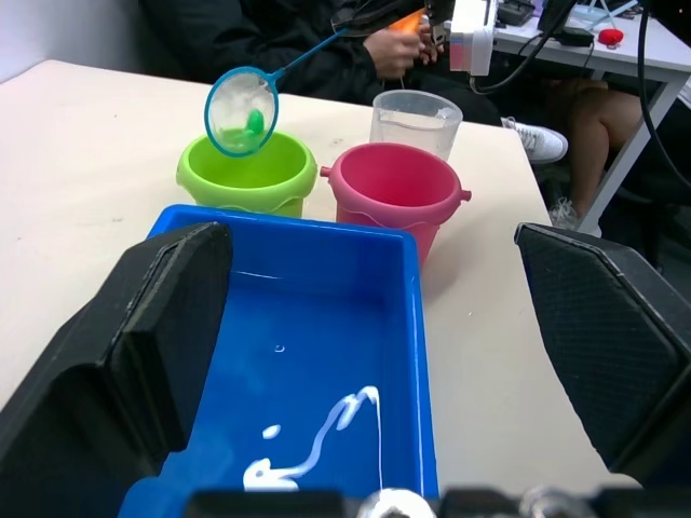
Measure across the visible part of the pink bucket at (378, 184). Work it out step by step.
True span ≈ 10.3 cm
Opposite edges: (336, 162), (446, 219)
Apparent span = √((446 − 336)² + (219 − 162)²) = 124 px
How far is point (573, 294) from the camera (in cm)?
7.8
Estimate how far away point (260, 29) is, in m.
0.907
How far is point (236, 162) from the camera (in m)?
0.387
